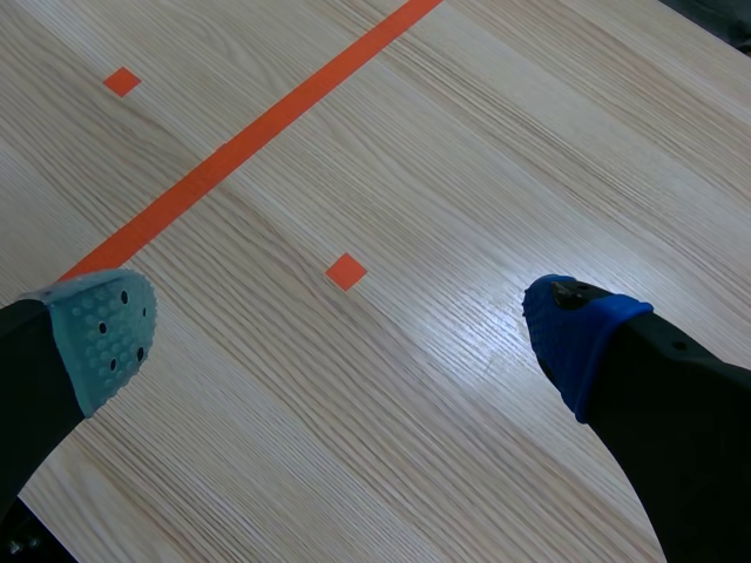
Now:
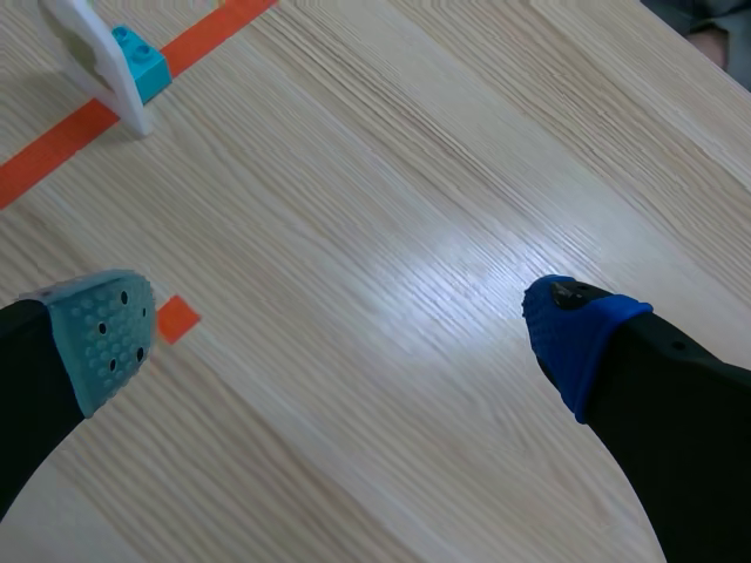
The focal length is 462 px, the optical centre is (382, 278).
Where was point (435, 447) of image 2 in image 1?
hidden
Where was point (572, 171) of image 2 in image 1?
[654, 157]
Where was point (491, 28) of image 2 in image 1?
[572, 49]
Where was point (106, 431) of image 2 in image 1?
[297, 358]
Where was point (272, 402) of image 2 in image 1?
[429, 339]
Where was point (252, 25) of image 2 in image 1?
[384, 52]
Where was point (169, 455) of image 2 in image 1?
[349, 380]
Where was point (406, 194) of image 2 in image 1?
[520, 175]
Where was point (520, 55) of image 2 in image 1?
[599, 68]
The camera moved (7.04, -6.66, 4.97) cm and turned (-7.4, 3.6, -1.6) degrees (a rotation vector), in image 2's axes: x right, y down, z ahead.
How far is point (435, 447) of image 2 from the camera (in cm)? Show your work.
Same point in image 1: hidden, so can't triangulate
Estimated depth ≈ 26.1 cm
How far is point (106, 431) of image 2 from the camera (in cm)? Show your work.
Same point in image 1: (297, 358)
Lens distortion: small
With the camera's turn undone = (297, 358) rotated by (7.4, -3.6, 1.6) degrees = (267, 295)
Disparity in x = 267 - 106 = 161 px
Pixels from centre = 267 - 382 = -115 px
Depth = (focal length · move right - pixels from centre · move ahead) / disparity = (462 · 7.04 - (-115) · 4.97) / 161 = (3252.48 - (-571.55)) / 161 = 3824.03 / 161 = 23.8 cm
